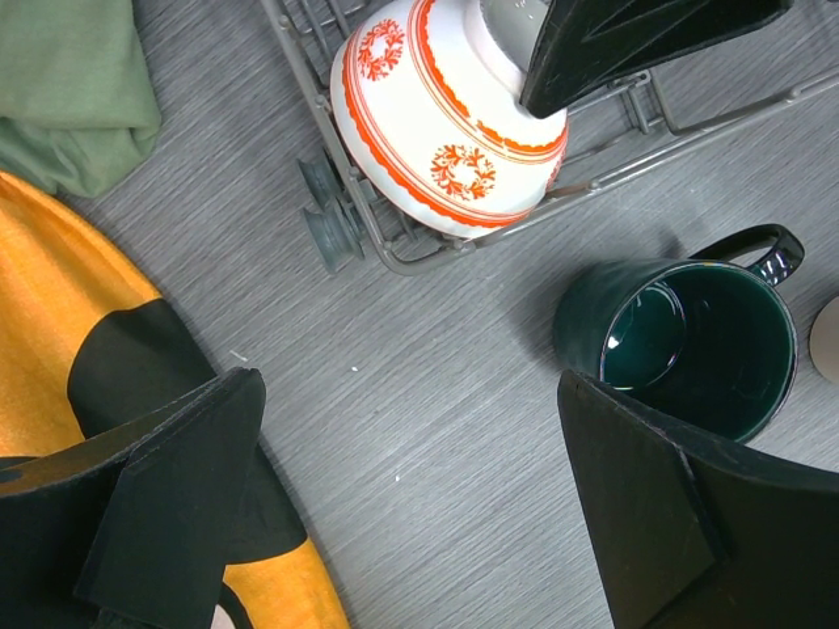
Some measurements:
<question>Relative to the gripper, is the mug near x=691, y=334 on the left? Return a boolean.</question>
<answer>false</answer>
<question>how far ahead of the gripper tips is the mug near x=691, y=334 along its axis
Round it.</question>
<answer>The mug near x=691, y=334 is 9 cm ahead.</answer>
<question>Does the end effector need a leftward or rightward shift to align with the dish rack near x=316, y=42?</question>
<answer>Left, judging by the image.</answer>
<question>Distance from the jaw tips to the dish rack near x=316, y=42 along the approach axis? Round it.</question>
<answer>Close to 21 cm.</answer>
